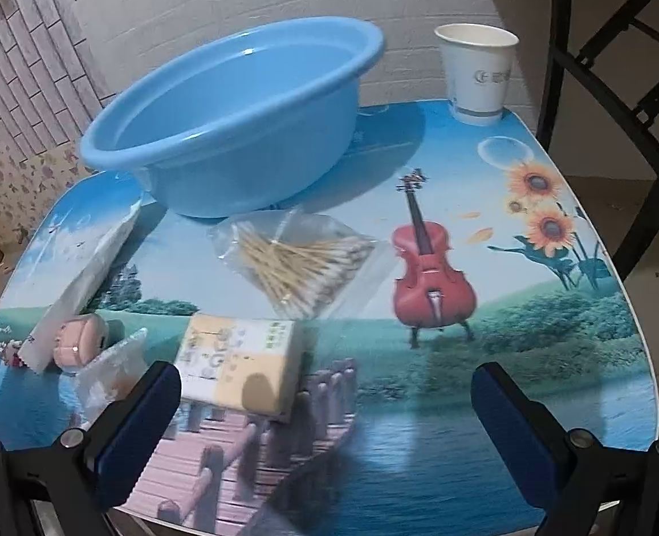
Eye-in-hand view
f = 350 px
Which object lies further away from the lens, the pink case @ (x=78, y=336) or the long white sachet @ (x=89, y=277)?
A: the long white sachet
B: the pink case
A

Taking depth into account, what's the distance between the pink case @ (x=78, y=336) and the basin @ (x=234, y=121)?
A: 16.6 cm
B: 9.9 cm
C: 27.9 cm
A

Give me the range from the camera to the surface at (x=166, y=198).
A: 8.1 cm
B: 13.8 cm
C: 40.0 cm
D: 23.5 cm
D

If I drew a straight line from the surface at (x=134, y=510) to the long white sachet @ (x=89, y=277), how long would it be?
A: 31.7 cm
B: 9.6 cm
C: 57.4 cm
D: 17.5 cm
D

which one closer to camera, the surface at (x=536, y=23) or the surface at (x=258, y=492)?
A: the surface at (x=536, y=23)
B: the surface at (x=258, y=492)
B

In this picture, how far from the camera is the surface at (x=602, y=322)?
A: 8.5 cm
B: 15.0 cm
B

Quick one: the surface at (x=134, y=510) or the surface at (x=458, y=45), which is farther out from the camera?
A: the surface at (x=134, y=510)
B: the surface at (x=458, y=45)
B

